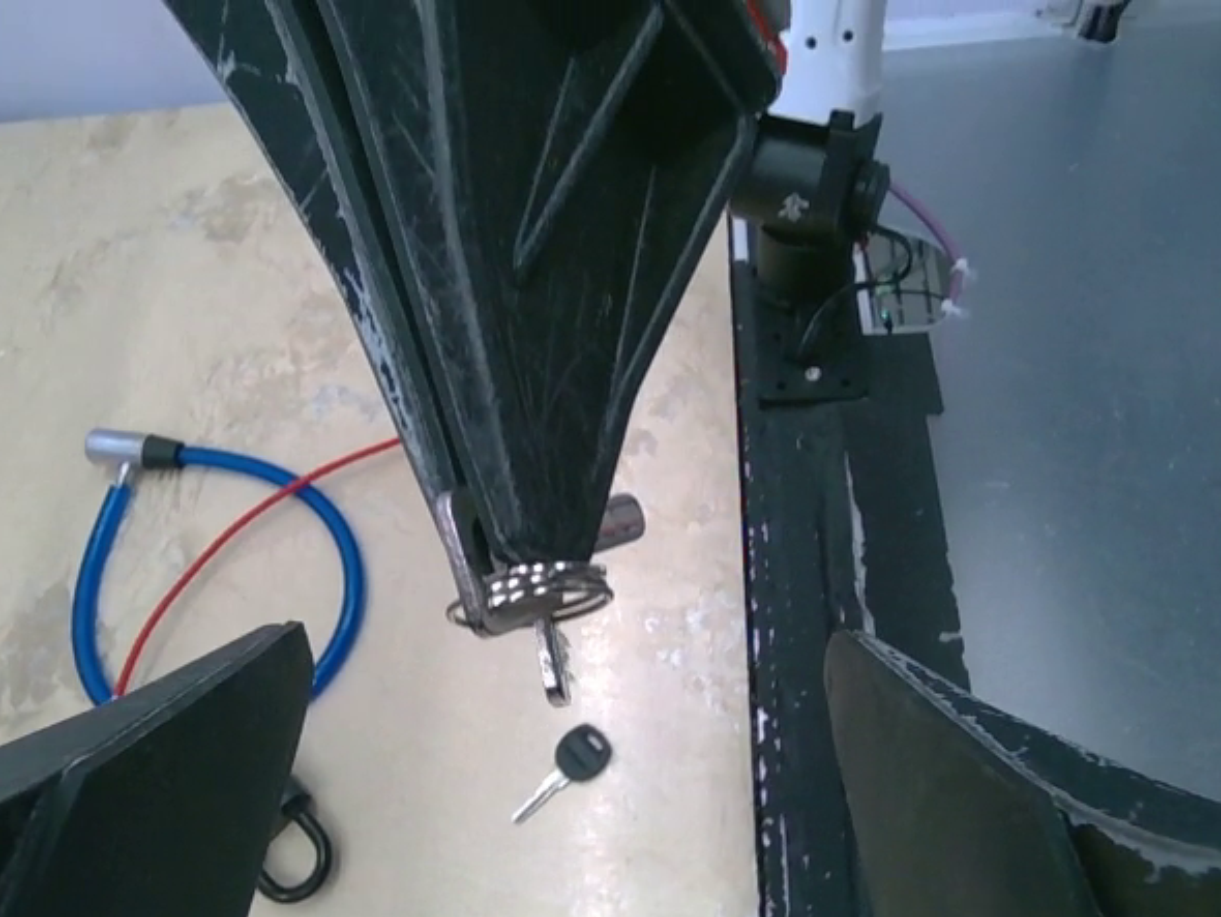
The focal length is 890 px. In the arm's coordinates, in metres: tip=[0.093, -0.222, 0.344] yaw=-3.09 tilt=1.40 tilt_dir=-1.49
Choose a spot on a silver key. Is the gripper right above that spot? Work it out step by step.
Silver key: pixel (582, 750)
Where the gripper would land: (564, 650)
Gap right in the picture ≈ -0.048 m, ignoring height (the point only appears right of the landing spot because of the viewpoint)
Gap up in the picture ≈ 0.081 m, ignoring height (the point only appears below the landing spot because of the viewpoint)
Picture right, in the arm's axes = (cos(yaw), sin(yaw)) = (cos(-3.09), sin(-3.09)) = (-0.999, -0.052)
Picture up, in the arm's axes = (-sin(yaw), cos(yaw)) = (0.052, -0.999)
Move = gap right × picture right + gap up × picture up = -0.048 × (-0.999, -0.052) + 0.081 × (0.052, -0.999) = (0.052, -0.078) m
Target = tip + move = (0.093, -0.222) + (0.052, -0.078) = (0.145, -0.300) m
Length of the move = √(0.052² + (-0.078)²) = 0.094 m
Lined up (within 0.02 m)? 0.094 ≥ 0.02, so no
